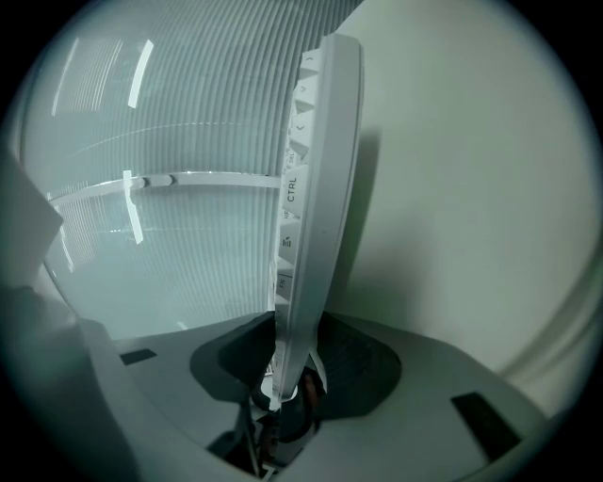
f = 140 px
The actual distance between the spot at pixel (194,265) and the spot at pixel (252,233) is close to 25 cm.
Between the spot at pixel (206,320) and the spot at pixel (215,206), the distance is 55 cm.
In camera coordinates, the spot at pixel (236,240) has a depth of 46 cm.
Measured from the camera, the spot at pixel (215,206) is 39 cm away.
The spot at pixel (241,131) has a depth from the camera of 32 cm.
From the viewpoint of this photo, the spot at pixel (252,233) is 47 cm away.
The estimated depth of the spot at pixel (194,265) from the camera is 44 cm.
